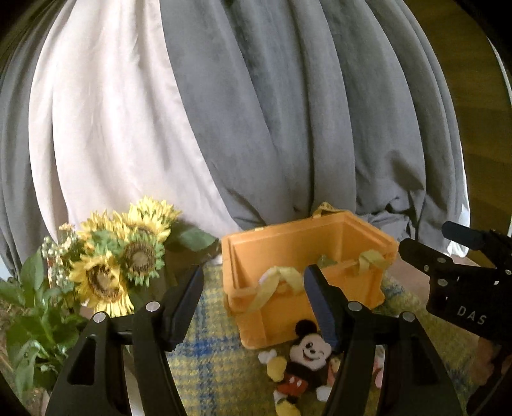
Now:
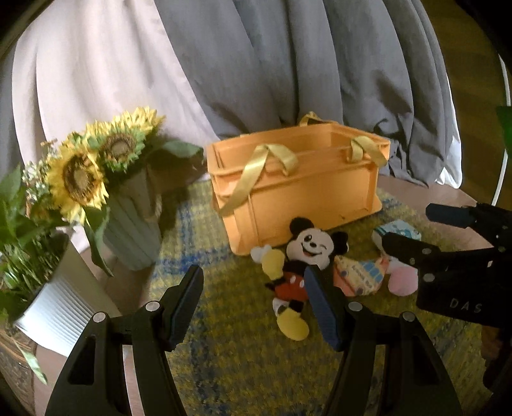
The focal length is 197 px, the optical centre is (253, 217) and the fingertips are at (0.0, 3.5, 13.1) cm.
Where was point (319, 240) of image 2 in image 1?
[318, 347]
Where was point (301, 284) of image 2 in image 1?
[298, 384]
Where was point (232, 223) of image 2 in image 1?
[243, 323]
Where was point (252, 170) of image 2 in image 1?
[264, 295]
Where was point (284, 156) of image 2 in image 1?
[294, 281]
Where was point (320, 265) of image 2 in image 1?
[317, 366]
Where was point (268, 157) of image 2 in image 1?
[279, 284]
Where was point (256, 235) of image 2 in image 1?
[264, 336]
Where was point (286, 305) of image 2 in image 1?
[284, 398]
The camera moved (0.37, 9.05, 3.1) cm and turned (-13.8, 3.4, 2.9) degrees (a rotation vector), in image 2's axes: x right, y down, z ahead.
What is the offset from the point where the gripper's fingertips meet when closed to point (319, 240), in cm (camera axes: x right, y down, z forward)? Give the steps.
Match in image 1: (318, 347)
Lens distortion: too large to triangulate
Depth ≈ 23.2 cm
Right of the camera ≈ 8.0 cm
Down from the camera ≈ 2.8 cm
From the fingertips = (right, down, depth) − fingertips = (8.0, 2.8, 23.2) − (0.0, 3.5, 13.1) = (8.0, -0.7, 10.1) cm
Between the fingers? no
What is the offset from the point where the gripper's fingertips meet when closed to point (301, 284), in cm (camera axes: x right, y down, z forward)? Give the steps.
Match in image 1: (298, 384)
Lens distortion: too large to triangulate
Depth ≈ 20.0 cm
Right of the camera ≈ 5.1 cm
Down from the camera ≈ 7.3 cm
From the fingertips = (right, down, depth) − fingertips = (5.1, 7.3, 20.0) − (0.0, 3.5, 13.1) = (5.1, 3.8, 6.9) cm
Between the fingers? no
